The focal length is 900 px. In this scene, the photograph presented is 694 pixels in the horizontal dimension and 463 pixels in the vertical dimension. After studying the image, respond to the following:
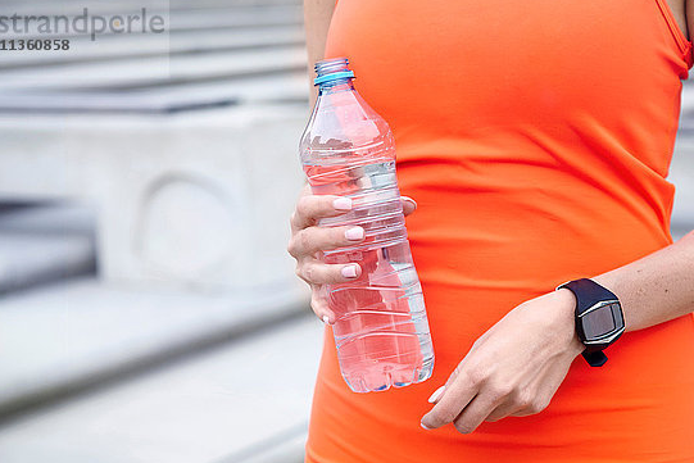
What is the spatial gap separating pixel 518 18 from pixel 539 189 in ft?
0.71

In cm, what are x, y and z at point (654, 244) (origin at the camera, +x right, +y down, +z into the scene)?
(40, 2, 117)

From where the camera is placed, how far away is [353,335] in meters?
1.30

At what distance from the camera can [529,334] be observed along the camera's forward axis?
1.02 metres

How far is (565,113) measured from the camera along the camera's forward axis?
113cm

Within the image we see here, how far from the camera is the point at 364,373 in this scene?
130cm

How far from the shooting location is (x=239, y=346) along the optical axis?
4.96m

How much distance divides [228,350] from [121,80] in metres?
3.08

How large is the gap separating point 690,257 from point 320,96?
0.52 meters

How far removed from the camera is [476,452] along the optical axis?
3.82ft

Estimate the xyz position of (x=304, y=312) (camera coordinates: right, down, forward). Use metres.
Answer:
(-0.25, 0.49, 5.45)

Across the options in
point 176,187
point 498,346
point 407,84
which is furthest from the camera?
point 176,187

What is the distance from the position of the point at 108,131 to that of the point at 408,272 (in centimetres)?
480

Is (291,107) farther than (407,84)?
Yes

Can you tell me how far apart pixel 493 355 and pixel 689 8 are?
1.68ft

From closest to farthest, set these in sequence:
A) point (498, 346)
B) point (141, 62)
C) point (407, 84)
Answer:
point (498, 346)
point (407, 84)
point (141, 62)

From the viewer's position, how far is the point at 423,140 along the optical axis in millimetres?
1194

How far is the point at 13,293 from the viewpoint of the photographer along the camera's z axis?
18.3 ft

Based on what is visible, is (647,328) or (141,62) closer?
(647,328)

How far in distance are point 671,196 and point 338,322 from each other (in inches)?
19.3

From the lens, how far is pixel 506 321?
1.05m

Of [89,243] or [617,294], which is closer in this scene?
[617,294]

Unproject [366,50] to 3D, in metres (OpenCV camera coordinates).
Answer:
(0.03, -0.25, 1.23)
